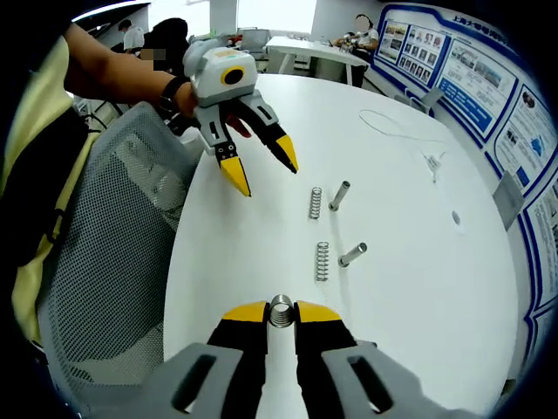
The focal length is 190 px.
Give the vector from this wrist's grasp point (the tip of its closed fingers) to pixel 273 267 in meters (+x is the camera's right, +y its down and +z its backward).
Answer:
(-0.016, 0.003, -0.103)

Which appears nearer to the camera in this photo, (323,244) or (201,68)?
(201,68)

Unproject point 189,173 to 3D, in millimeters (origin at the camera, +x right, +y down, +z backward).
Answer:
(-175, -82, -309)

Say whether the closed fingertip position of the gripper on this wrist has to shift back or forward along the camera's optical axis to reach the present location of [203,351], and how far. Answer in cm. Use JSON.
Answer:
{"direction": "back", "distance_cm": 7.7}

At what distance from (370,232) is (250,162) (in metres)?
0.236

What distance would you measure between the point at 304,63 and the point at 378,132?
4258 mm

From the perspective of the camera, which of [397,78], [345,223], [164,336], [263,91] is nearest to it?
[164,336]

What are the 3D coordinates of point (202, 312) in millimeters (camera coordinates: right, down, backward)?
(-98, 118, -189)

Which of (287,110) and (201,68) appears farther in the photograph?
(287,110)

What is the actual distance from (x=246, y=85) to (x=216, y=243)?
8.26 inches

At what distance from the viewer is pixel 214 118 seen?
186 mm

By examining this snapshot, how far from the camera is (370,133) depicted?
16.67 inches

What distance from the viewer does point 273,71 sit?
211.8 cm

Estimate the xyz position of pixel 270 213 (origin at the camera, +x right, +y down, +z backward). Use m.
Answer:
(-0.017, -0.005, -0.269)

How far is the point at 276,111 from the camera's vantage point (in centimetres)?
42.5

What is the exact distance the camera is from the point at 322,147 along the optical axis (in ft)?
1.178

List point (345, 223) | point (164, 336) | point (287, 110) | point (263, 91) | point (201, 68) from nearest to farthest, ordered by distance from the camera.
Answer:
point (201, 68), point (164, 336), point (345, 223), point (287, 110), point (263, 91)

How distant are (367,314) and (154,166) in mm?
384

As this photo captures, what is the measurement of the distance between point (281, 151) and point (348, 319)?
0.228 metres

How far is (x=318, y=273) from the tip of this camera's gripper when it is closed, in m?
0.113

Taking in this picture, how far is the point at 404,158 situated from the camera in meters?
0.390

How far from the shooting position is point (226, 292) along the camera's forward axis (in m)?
0.206

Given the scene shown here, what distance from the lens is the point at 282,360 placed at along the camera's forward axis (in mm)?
169

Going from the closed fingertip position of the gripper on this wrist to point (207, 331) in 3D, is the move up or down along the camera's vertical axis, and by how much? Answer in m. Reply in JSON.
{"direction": "down", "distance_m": 0.077}

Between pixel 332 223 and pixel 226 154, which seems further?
pixel 332 223

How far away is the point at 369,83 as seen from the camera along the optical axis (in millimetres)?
3033

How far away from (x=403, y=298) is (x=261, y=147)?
36.3 cm
